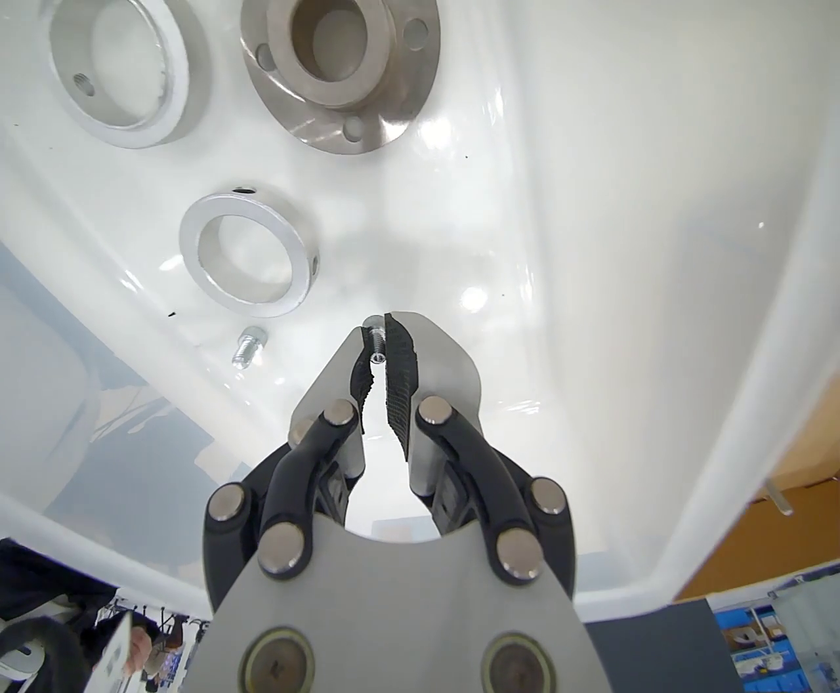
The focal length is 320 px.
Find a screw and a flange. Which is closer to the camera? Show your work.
Screw: at (375, 342), depth ≈ 12.3 cm
Flange: at (389, 97), depth ≈ 9.0 cm
Comparison: 9.0 < 12.3
Closer: flange
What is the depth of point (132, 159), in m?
0.11
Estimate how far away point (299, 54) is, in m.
0.08
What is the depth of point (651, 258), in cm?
12.7
